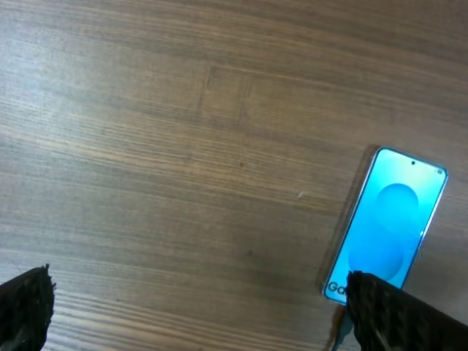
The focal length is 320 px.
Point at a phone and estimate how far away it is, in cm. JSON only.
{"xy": [402, 190], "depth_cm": 28.1}
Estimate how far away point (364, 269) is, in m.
0.288
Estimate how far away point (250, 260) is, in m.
0.287
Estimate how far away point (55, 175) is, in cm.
27.2
